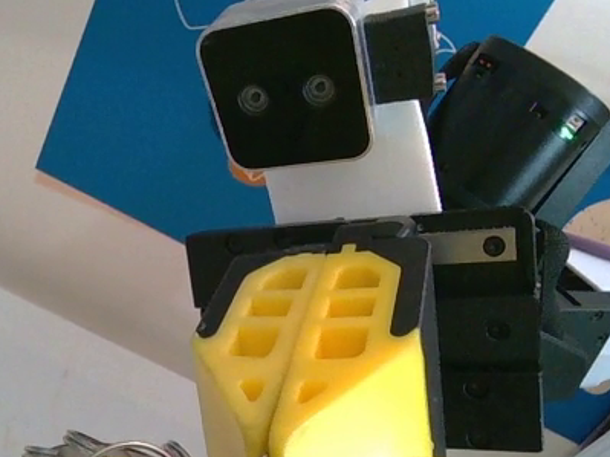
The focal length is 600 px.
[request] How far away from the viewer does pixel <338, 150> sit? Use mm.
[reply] 172
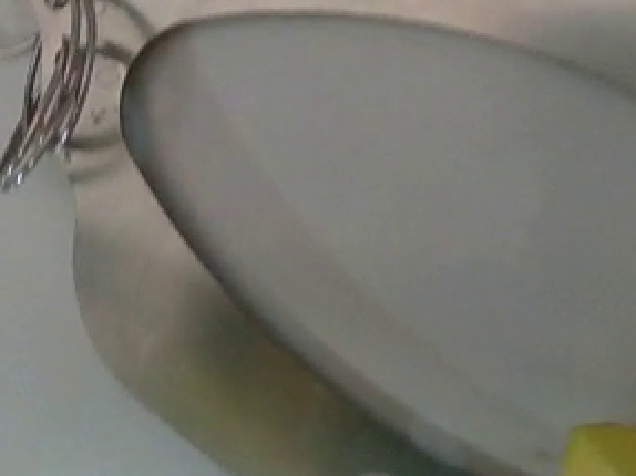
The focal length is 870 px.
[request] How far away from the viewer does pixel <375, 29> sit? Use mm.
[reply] 114
